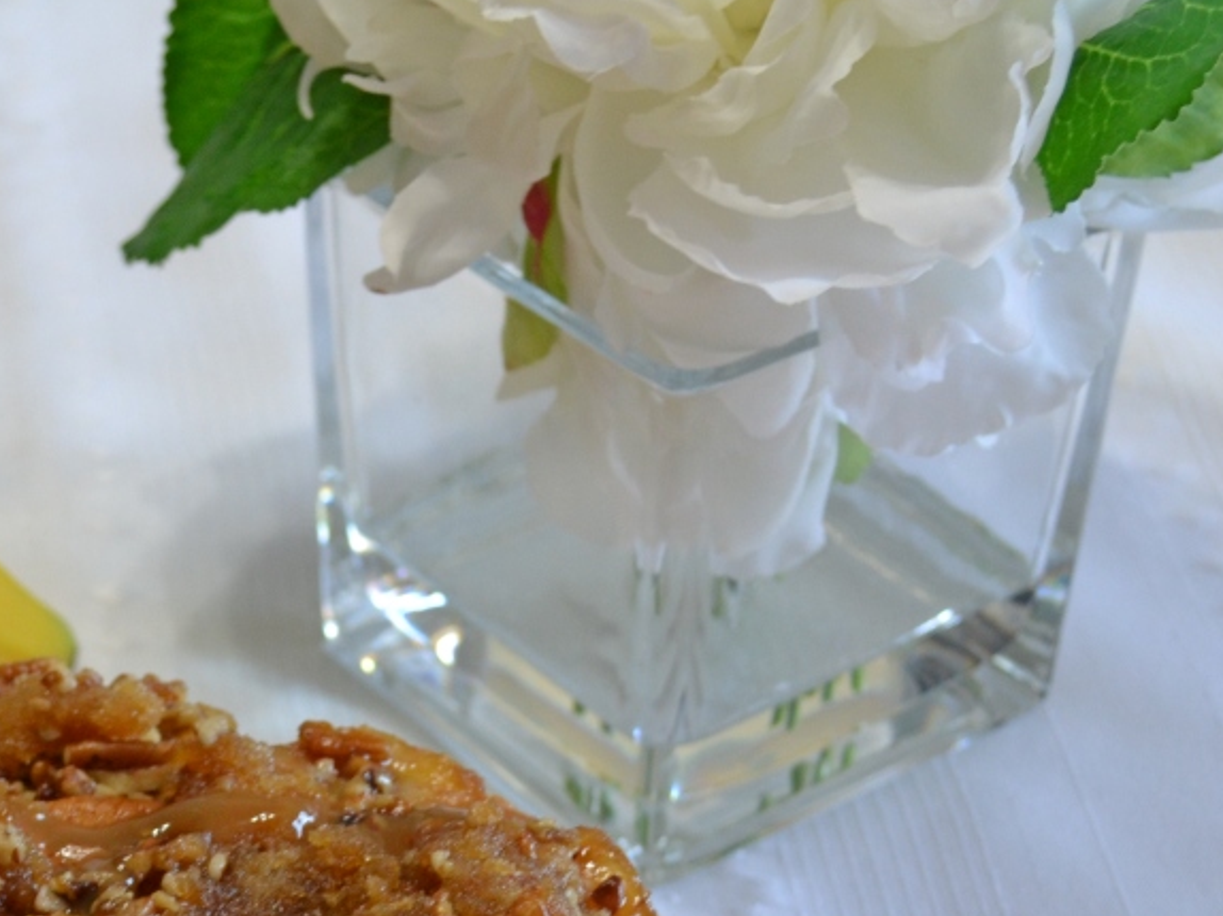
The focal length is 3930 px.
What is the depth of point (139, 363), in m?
0.821
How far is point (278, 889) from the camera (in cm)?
57.8
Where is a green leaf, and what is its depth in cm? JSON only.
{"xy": [265, 154], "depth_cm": 66.4}
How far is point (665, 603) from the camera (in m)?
0.675
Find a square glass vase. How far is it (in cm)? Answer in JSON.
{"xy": [665, 633], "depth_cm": 67.9}
